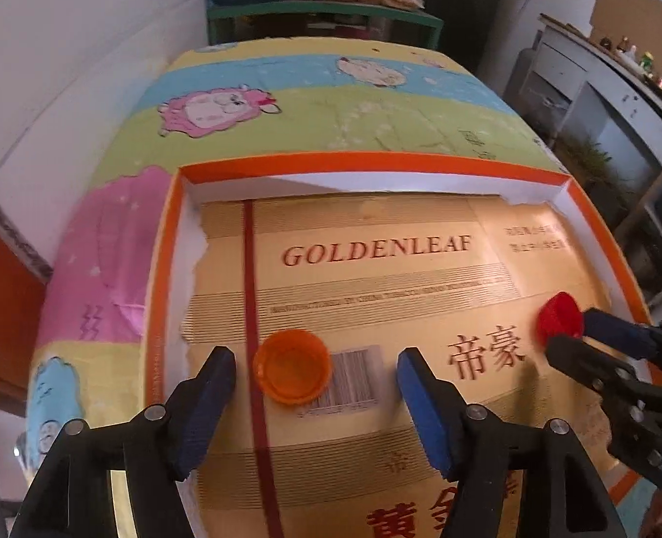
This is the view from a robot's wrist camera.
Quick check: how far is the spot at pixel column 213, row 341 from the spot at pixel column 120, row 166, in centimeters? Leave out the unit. 18.2
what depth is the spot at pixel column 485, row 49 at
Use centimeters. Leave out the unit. 161.5
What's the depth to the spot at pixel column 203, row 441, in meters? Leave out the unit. 0.074
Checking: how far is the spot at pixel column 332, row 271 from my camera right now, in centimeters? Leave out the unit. 15.1
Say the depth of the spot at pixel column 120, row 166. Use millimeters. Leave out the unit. 193
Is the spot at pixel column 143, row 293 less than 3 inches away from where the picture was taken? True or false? False.
